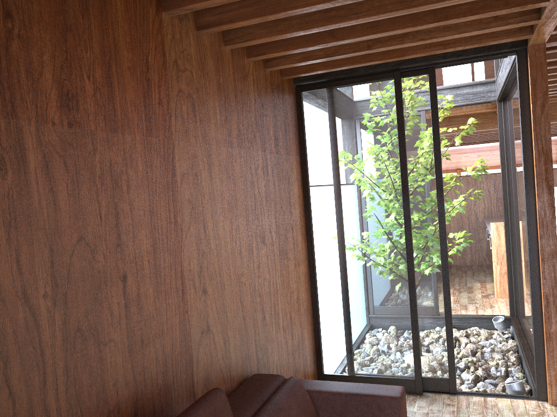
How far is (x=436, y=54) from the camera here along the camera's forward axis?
320 cm

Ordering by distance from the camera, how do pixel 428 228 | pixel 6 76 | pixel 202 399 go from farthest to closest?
pixel 428 228
pixel 202 399
pixel 6 76

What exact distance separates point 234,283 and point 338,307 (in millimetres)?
1337

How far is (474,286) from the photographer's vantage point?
6.63m

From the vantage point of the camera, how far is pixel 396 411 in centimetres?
232

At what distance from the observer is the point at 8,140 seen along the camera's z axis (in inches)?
50.9

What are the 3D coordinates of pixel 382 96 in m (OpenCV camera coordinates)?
(0.67, -0.80, 3.38)

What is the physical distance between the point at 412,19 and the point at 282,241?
4.98 ft

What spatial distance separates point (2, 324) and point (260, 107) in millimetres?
2020

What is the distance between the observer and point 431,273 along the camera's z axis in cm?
339

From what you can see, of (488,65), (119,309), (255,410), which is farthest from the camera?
(488,65)

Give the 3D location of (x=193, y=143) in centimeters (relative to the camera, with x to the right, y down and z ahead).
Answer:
(-42, -31, 219)

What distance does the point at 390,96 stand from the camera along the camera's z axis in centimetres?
336

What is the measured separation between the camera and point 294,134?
11.5 ft

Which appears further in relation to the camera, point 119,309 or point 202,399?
point 202,399

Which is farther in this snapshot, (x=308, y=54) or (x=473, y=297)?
(x=473, y=297)

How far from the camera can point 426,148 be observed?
3.34m

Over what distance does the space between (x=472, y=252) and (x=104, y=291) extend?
25.4 ft

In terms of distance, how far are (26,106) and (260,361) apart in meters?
1.87

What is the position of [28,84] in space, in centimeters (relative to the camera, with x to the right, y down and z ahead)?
(-73, -36, 136)

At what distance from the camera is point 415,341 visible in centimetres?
339

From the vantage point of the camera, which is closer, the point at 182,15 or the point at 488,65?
the point at 182,15

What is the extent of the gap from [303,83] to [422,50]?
92 cm
